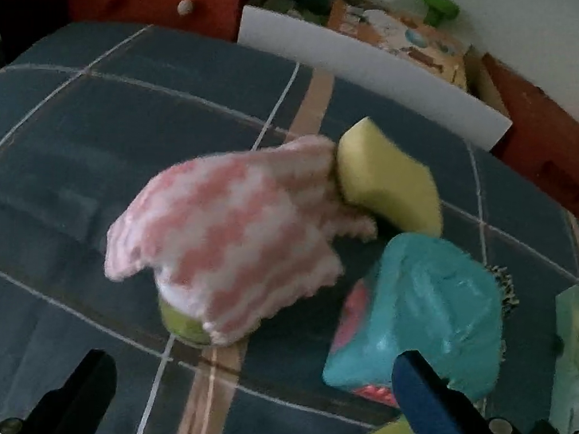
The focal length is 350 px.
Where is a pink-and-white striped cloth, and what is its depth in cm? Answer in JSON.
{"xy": [231, 235], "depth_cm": 12.1}
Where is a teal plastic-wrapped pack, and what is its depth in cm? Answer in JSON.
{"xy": [420, 315], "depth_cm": 14.3}
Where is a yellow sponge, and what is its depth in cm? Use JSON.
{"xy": [388, 183], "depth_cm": 22.1}
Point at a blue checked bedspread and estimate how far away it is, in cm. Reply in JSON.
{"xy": [36, 183], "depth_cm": 22.5}
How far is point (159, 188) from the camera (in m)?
0.129
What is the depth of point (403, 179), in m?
0.233
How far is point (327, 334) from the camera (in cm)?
22.1
